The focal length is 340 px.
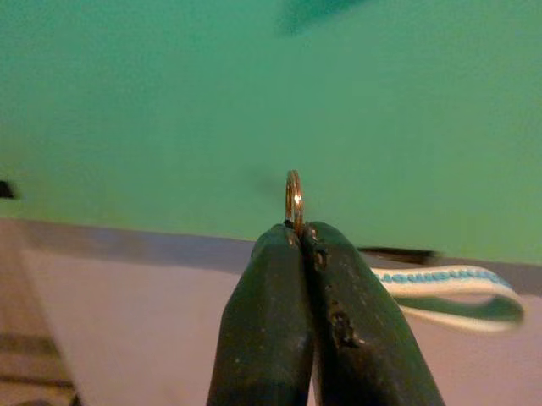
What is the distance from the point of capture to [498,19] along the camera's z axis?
163mm

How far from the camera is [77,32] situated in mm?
197

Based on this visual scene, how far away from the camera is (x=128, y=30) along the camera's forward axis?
192 millimetres

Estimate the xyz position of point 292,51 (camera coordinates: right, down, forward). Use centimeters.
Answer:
(1.2, -8.0, 18.4)

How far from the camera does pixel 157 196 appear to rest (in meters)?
0.250

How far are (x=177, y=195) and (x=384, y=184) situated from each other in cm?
14.3

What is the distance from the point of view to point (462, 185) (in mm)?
210

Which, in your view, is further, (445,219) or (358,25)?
(445,219)

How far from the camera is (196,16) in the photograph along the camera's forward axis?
183 mm

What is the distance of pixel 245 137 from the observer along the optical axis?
8.45 inches

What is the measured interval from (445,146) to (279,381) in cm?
18.7

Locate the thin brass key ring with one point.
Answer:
(294,199)

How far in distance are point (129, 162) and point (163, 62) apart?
3.01 inches

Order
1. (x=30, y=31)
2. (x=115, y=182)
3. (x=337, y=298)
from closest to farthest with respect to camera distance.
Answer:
(x=337, y=298)
(x=30, y=31)
(x=115, y=182)

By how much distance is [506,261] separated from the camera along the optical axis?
0.232 meters

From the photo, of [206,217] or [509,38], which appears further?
[206,217]

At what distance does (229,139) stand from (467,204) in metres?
0.156

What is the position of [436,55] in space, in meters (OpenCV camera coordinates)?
(0.085, -0.074, 0.175)
